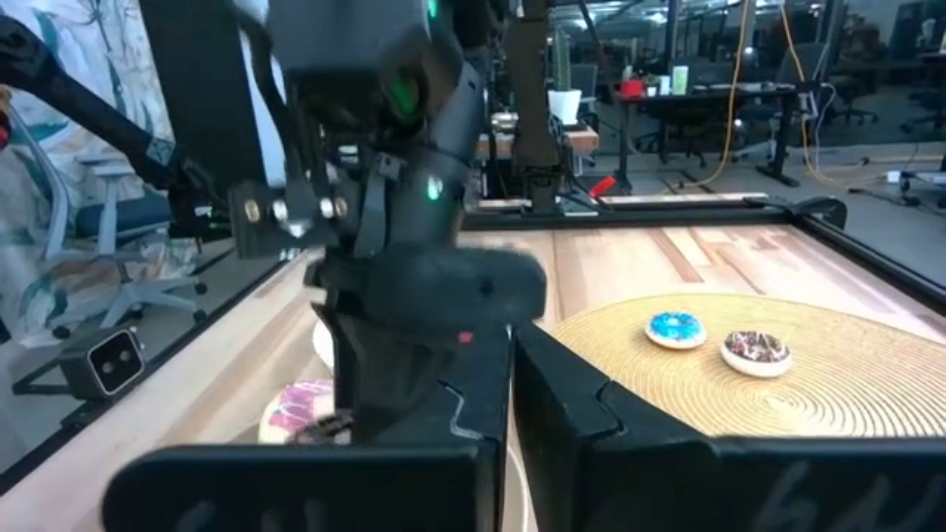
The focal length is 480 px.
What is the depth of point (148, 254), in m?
2.448
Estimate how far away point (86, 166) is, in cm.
216.6
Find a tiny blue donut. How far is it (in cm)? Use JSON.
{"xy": [674, 325], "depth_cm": 42.6}
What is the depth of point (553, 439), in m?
0.072
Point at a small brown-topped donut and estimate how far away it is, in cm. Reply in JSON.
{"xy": [757, 353], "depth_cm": 37.5}
